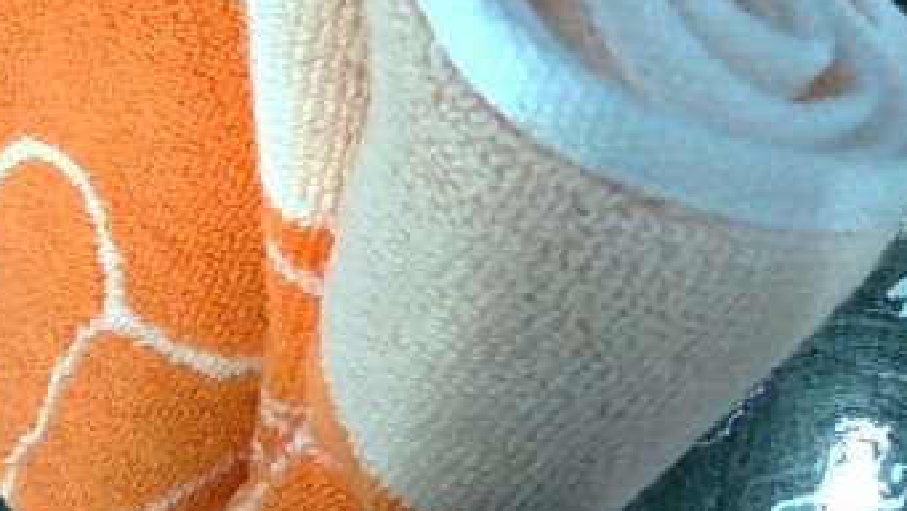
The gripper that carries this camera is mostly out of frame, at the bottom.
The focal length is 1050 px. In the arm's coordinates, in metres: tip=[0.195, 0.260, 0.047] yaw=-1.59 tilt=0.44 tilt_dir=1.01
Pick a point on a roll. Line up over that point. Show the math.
Roll: pixel (634, 251)
Going straight down, the gripper lands at: (560, 351)
Gap right in the picture ≈ 0.026 m
Gap up in the picture ≈ 0.061 m
Picture right, in the arm's axes = (cos(yaw), sin(yaw)) = (cos(-1.59), sin(-1.59)) = (-0.019, -1.000)
Picture up, in the arm's axes = (-sin(yaw), cos(yaw)) = (1.000, -0.019)
Move = gap right · picture right + gap up · picture up = 0.026 · (-0.019, -1.000) + 0.061 · (1.000, -0.019) = (0.061, -0.027) m
Target = tip + move = (0.195, 0.260) + (0.061, -0.027) = (0.256, 0.233) m
Length of the move = √(0.061² + (-0.027)²) = 0.067 m
Already lined up (within 0.02 m)? 0.067 ≥ 0.02, so no
